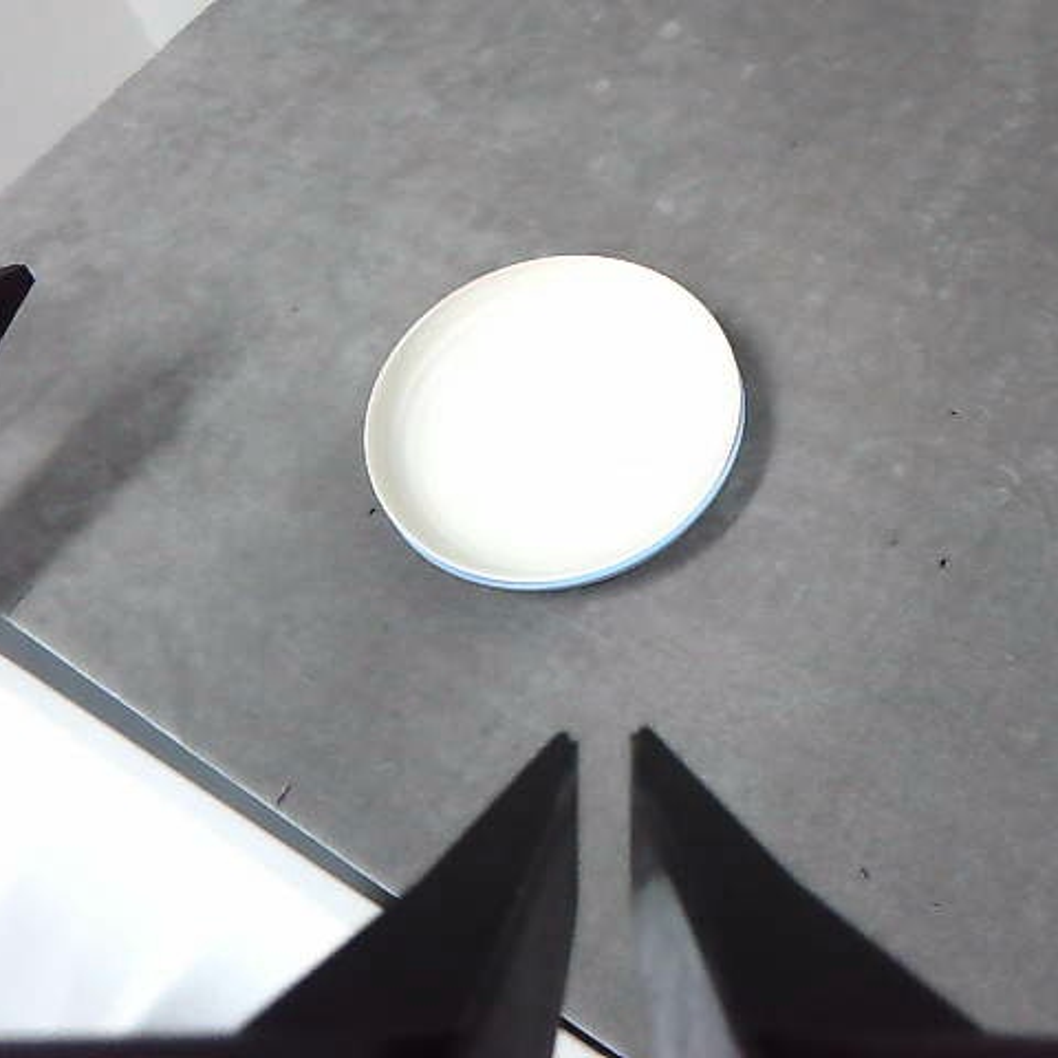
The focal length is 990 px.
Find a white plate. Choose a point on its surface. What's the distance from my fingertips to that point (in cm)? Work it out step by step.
Where the fingertips would meet: pixel (607, 764), depth ≈ 12.3 cm
White plate: pixel (554, 417), depth ≈ 54.6 cm
Ahead = object depth - fingertip depth = 54.6 - 12.3 = 42.3 cm
Right of the fingertips ≈ -2.6 cm
Down from the fingertips ≈ -8.9 cm
Total distance = sqrt(ahead^2 + right^2 + down^2) = sqrt(42.3^2 + (-2.6)^2 + (-8.9)^2) = 43.3 cm
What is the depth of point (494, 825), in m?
0.096
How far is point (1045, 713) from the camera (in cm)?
42.1
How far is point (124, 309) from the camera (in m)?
0.679
